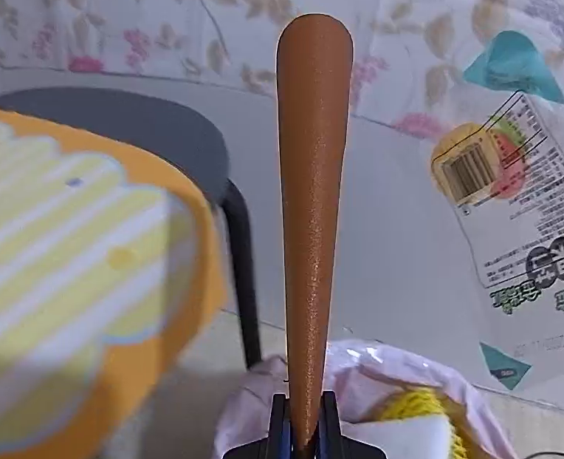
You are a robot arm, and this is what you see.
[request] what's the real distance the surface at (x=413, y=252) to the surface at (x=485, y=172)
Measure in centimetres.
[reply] Approximately 46.4 cm.
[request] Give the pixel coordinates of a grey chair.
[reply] (x=119, y=124)
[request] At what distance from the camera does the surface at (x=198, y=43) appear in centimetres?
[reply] It's about 56.0 cm away.
